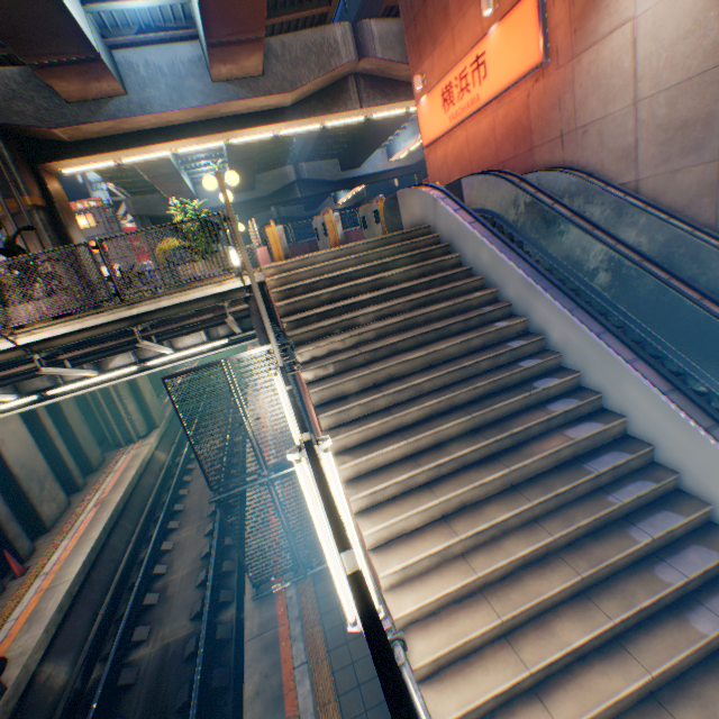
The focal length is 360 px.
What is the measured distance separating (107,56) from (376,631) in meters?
18.5

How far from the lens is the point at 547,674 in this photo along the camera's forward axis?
3.53 m

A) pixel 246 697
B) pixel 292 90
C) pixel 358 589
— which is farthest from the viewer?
pixel 292 90

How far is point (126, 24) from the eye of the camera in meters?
12.8

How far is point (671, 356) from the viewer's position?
6.06 metres

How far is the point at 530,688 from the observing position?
3471 mm

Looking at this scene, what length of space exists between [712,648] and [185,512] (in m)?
13.8

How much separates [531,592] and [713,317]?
193 inches

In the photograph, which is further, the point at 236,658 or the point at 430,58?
the point at 430,58

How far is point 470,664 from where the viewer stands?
3568 millimetres

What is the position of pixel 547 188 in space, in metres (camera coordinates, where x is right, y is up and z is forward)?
(5.08, 4.62, 9.70)

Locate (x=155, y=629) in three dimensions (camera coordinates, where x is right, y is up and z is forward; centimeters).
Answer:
(-493, -653, 869)

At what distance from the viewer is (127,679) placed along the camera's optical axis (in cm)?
760

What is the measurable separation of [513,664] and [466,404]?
9.84 feet

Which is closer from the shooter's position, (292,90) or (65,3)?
(65,3)

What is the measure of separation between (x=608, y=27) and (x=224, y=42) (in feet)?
38.9

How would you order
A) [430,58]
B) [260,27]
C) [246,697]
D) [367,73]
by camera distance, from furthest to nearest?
[367,73], [430,58], [260,27], [246,697]

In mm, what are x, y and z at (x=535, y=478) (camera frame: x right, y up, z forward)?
(2312, -1558, 4727)

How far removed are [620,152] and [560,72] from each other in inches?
106

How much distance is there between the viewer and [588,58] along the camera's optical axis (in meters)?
8.21

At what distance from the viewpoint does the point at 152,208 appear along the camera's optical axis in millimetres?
33625

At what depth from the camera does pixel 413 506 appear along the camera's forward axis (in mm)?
4387

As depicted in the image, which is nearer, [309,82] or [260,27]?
[260,27]
